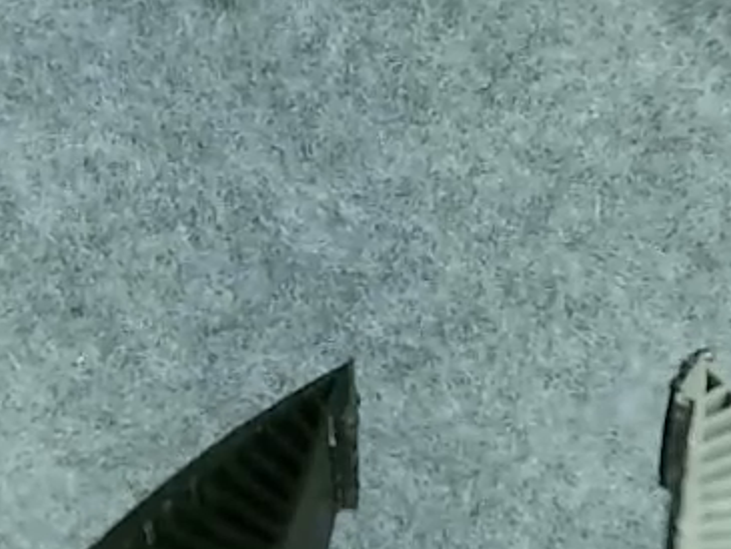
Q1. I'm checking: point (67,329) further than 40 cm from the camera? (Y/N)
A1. N

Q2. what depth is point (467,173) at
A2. About 18.9 cm from the camera.

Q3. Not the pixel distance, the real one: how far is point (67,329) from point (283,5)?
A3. Straight line: 8.5 cm.

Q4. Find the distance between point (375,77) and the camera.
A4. The depth is 19.1 cm.

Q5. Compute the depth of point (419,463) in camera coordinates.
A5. That's 19.6 cm.

